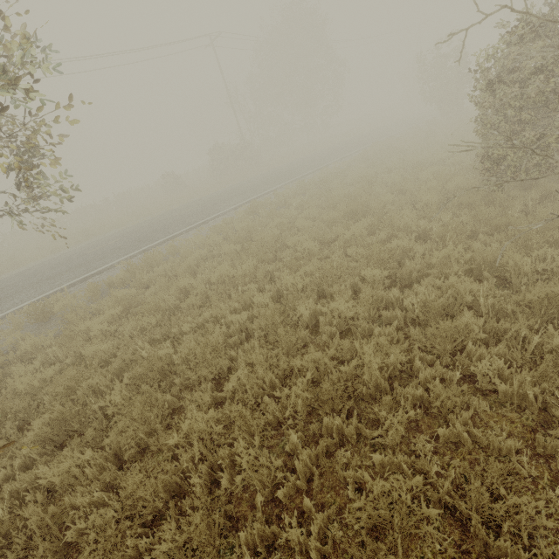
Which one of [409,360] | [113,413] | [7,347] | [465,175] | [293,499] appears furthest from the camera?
[465,175]

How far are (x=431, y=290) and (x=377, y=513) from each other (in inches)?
135

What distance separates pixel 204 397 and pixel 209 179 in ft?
101

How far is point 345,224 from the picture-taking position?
8.09 meters

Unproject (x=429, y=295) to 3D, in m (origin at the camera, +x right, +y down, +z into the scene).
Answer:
(2.52, 0.27, 4.70)

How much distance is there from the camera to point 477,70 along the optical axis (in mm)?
6234

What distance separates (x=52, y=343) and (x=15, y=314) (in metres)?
4.32

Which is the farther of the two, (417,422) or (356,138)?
(356,138)

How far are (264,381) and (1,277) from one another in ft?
62.6

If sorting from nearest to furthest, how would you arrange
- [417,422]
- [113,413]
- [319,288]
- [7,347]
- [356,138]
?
[417,422]
[113,413]
[319,288]
[7,347]
[356,138]

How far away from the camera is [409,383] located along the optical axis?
371 cm

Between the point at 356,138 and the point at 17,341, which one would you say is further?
the point at 356,138

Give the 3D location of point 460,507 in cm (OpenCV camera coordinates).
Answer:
(154, 193, 238)

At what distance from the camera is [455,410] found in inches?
126

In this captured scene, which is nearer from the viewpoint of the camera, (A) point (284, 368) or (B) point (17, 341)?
(A) point (284, 368)

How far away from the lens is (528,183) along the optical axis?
7539 millimetres

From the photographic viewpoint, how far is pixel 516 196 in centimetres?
737

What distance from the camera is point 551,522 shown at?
2.08m

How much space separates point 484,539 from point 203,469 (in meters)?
2.63

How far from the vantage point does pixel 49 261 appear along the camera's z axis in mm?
14625

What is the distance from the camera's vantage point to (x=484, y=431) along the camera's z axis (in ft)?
9.81
